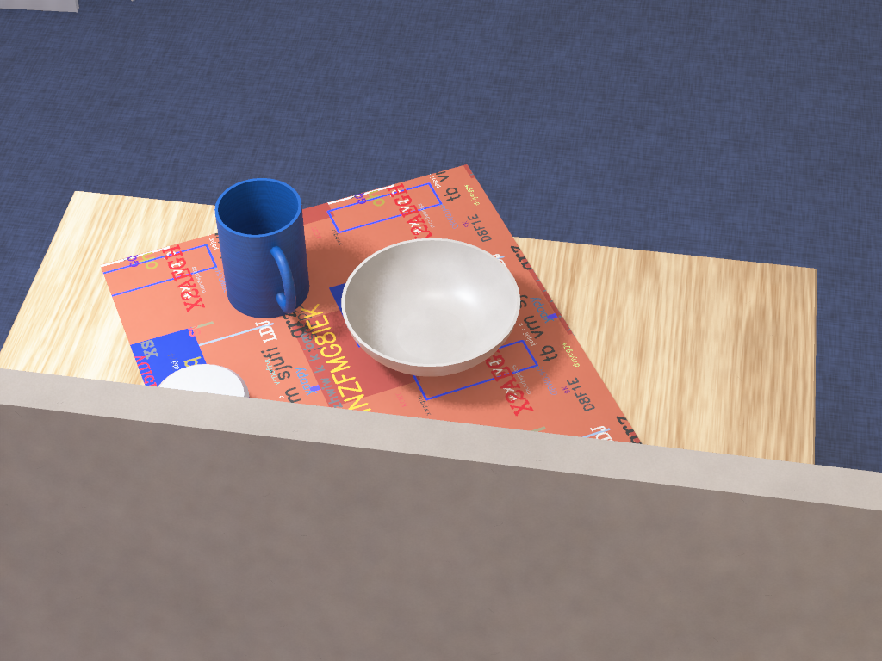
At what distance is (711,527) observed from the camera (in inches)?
27.66

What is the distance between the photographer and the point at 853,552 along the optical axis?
70.0cm

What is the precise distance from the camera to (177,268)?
1.61m

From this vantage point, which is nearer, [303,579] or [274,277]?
[303,579]

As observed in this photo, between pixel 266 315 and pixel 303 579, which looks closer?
pixel 303 579

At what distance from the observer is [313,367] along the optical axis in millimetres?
1522

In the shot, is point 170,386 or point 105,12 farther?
point 105,12

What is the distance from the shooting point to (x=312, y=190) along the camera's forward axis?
2658 mm

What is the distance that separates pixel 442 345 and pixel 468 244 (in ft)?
0.33

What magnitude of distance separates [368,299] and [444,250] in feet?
0.29

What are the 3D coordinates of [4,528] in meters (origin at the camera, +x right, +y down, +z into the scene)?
(-0.208, 0.094, 0.791)

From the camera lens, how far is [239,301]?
5.116 ft

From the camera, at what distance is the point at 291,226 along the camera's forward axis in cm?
149.9

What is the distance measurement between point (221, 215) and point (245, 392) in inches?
7.08

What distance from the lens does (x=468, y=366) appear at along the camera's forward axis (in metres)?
1.47

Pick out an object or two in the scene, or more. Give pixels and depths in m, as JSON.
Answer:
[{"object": "mug", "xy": [267, 259], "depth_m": 1.509}]

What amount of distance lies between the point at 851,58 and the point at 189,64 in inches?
45.29

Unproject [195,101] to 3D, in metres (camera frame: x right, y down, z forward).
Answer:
(-0.418, -0.390, 2.815)
